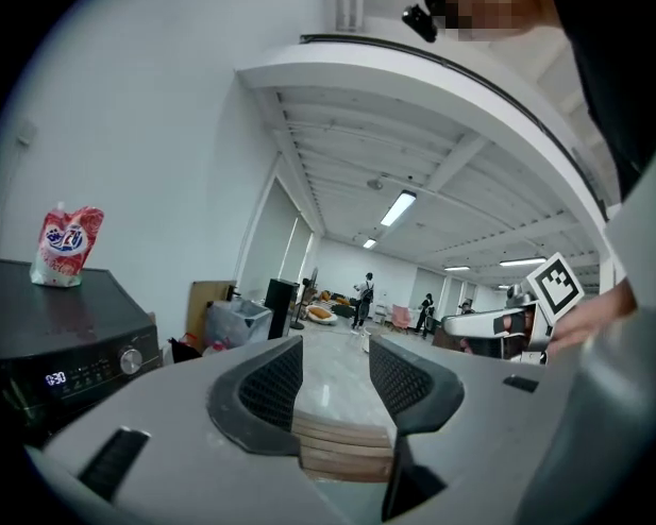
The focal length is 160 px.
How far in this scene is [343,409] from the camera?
134.8cm

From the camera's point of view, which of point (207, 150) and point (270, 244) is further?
point (270, 244)

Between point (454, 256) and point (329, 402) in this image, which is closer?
point (329, 402)

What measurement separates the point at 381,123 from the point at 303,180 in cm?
171.0

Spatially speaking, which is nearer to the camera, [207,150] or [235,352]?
[235,352]

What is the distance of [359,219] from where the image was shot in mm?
3922

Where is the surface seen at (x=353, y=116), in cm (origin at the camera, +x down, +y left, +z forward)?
(-146.0, -23.6, 125.5)

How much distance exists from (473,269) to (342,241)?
4.513 metres

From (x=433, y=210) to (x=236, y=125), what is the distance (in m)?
3.012

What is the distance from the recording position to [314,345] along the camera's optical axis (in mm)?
2781

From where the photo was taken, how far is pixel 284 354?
93 millimetres

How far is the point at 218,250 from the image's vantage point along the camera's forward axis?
1.409 m

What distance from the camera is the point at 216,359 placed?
70 millimetres

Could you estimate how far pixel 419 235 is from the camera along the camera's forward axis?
3.625 m

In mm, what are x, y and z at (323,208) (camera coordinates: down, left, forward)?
(-1384, 116, 4009)

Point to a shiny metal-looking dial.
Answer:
(132, 358)

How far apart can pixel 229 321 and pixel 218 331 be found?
17.7cm

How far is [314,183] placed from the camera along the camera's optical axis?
9.476 feet
